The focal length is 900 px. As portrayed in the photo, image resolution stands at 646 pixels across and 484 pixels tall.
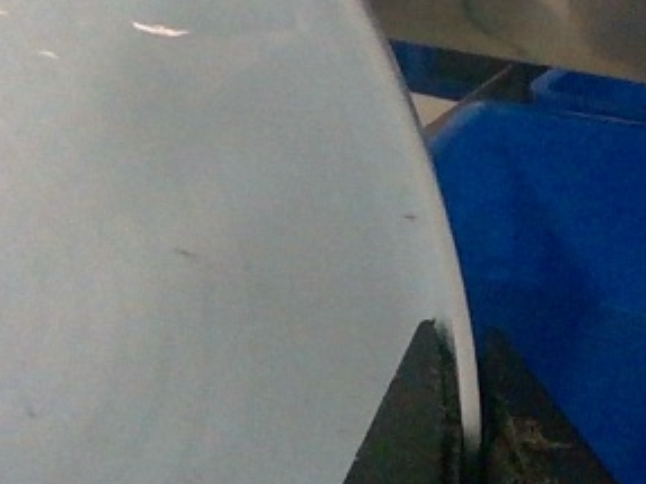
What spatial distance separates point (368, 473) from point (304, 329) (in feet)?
0.109

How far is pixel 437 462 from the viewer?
0.078 meters

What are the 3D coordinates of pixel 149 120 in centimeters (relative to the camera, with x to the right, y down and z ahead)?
(-2.1, -1.5, 10.9)

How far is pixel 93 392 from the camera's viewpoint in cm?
13.0

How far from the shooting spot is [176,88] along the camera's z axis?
10.5 centimetres

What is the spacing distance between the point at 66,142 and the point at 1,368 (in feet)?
0.130

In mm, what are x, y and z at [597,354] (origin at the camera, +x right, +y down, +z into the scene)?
(213, 87, 704)

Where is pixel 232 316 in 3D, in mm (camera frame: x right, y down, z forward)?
(-11, 9, 115)

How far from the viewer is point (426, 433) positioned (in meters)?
0.079

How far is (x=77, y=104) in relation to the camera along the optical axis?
0.116m

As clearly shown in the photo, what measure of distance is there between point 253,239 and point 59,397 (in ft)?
0.151

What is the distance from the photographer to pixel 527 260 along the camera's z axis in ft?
2.476

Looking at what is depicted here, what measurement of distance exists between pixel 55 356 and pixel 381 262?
0.057 metres

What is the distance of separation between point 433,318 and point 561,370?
0.634 metres

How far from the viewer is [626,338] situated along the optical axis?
71.5 centimetres

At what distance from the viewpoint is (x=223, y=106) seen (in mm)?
103

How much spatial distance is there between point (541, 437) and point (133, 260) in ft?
0.197

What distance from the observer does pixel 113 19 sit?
0.105 metres
